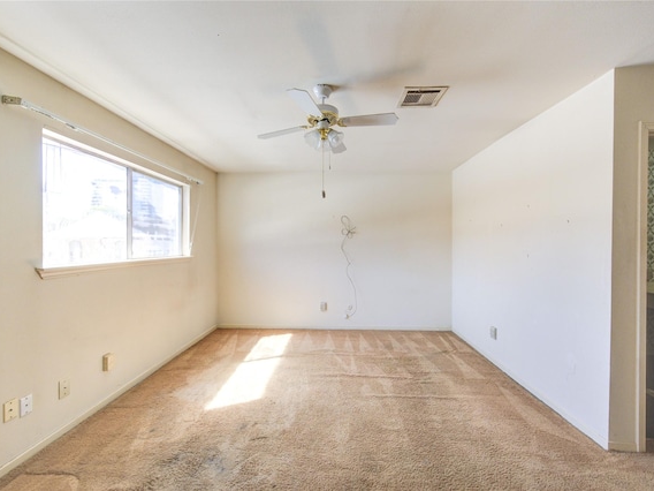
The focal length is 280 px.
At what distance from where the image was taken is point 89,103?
208 cm

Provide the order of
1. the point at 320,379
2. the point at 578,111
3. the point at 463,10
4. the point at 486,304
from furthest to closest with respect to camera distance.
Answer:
the point at 486,304 > the point at 320,379 > the point at 578,111 > the point at 463,10

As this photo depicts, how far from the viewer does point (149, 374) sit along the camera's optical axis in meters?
2.71

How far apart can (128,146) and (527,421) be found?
3.84 meters

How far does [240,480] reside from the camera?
1520 mm

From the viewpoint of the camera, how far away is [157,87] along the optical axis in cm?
191

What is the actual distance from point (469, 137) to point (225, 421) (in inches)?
129

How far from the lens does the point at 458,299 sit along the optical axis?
395 cm

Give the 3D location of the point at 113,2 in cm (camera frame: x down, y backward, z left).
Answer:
(-107, -124, 94)

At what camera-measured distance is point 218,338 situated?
12.5 feet

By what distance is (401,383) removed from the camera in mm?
2586

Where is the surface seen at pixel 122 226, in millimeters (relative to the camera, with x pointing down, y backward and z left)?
(-168, -2536, 1838)

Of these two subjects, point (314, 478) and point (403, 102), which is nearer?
point (314, 478)

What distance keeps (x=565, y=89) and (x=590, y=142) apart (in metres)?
0.40

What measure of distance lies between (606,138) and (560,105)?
0.52m

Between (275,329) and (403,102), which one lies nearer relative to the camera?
(403,102)

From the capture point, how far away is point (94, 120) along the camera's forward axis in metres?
2.12

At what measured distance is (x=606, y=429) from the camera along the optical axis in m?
1.74

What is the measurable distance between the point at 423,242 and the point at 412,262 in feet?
1.08

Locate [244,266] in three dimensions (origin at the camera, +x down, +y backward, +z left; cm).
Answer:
(33, -427, 125)

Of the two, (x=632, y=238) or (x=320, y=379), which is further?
(x=320, y=379)

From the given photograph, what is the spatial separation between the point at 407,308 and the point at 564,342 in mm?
2206

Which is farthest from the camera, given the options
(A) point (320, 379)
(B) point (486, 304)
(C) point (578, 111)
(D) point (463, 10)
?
(B) point (486, 304)
